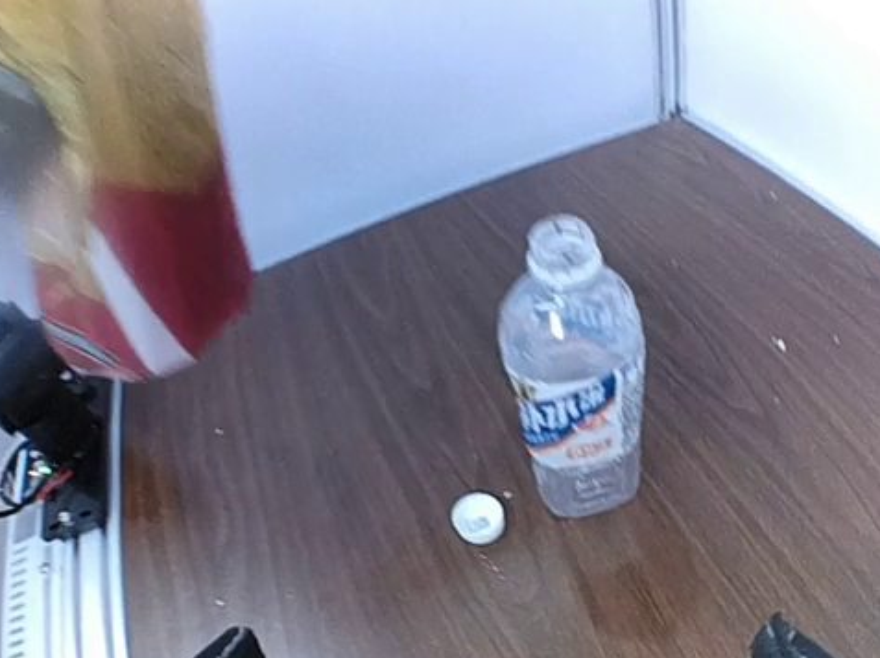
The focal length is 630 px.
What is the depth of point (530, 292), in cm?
27.9
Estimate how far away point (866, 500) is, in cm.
34.5
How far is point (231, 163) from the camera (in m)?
0.588
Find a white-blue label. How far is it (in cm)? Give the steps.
Position in the image: (572, 410)
Edge pixels: (520, 421), (620, 418)
Size in pixels = sqrt((620 - 520)^2 + (421 - 418)^2) = 100 px
Actual size: about 4.9 cm
Distance = focal length * actual size / size in pixels = 630 * 4.9 / 100 = 30.9 cm
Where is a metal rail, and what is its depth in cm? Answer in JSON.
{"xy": [56, 634], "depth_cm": 34.7}
